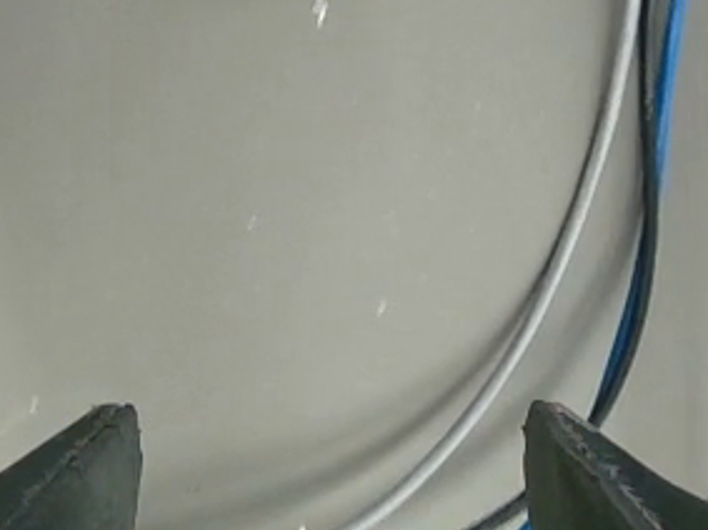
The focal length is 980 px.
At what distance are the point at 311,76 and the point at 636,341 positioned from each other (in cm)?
21.4

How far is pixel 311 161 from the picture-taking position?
0.32 meters

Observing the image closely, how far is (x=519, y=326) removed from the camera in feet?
1.32

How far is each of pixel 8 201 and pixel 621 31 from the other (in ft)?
0.81

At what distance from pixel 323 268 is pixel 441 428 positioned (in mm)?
96

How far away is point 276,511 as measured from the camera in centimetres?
34.7

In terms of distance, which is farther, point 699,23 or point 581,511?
point 699,23

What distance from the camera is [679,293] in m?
0.47

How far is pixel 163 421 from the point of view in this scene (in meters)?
0.31

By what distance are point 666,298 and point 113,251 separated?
0.924 feet

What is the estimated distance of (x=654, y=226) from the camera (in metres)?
0.43

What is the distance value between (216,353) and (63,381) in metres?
0.05

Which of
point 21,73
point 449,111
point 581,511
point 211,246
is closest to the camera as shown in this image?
point 581,511

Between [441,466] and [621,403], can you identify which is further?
[621,403]

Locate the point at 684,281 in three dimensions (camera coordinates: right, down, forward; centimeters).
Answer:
(15.7, 0.8, 46.9)

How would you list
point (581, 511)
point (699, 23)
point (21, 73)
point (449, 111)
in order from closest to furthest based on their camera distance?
point (581, 511) → point (21, 73) → point (449, 111) → point (699, 23)

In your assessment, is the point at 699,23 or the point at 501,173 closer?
the point at 501,173

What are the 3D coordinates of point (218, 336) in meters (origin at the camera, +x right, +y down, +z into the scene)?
(-0.044, 0.023, 0.314)

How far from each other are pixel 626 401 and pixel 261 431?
0.21 metres

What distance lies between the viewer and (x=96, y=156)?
0.28 metres

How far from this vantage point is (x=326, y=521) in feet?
1.19

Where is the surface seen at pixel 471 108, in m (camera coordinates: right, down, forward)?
(0.042, -0.056, 0.359)

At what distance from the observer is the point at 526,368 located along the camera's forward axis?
41.3 centimetres
